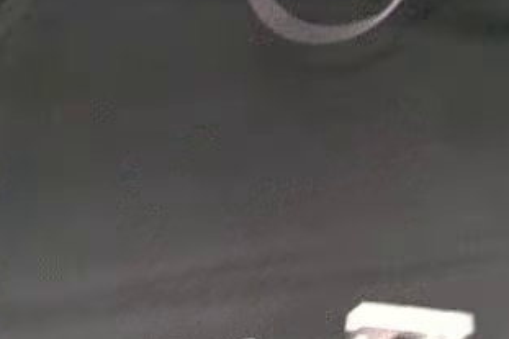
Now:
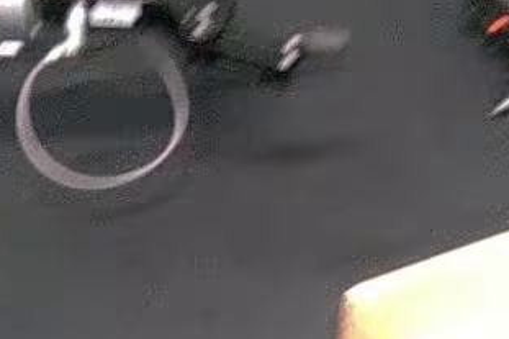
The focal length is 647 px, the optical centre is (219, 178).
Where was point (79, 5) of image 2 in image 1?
out of view
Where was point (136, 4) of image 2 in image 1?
out of view
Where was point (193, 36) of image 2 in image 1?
out of view
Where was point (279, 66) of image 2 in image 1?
out of view
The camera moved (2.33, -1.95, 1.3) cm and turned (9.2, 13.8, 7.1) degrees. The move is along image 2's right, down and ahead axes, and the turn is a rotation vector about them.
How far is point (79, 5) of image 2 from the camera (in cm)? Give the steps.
Match in image 1: out of view, so can't triangulate
Estimated depth ≈ 30.4 cm
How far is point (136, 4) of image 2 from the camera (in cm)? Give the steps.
Match in image 1: out of view, so can't triangulate
Estimated depth ≈ 30.5 cm
